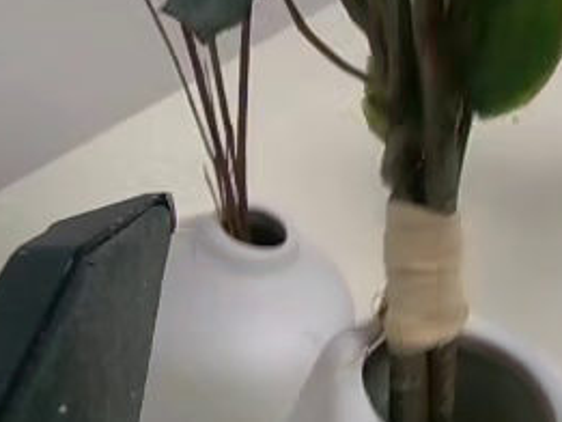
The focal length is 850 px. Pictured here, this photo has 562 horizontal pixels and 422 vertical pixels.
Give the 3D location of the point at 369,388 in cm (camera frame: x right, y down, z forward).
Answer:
(1.4, 2.7, 13.2)

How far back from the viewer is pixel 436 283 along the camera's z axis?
0.130m

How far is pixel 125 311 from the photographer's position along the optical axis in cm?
8.9

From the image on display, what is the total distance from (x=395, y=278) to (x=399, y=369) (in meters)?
0.015

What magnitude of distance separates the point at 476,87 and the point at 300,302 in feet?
0.395

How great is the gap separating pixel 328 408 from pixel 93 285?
59 millimetres

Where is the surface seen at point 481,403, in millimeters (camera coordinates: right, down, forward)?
(34, 33, 142)

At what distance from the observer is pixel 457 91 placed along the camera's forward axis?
121 millimetres

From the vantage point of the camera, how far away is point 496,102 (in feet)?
0.389

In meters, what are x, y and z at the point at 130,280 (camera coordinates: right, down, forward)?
(-0.015, 0.007, 0.091)

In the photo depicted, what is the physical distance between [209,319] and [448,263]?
104 mm

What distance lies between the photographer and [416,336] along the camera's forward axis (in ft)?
0.433

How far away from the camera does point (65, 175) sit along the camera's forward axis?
414mm

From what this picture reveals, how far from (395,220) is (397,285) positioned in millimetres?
10

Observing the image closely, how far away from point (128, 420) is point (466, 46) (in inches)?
2.63

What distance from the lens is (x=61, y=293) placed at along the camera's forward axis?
0.074m

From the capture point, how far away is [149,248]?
0.100 m

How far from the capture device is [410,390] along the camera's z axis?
0.448 ft
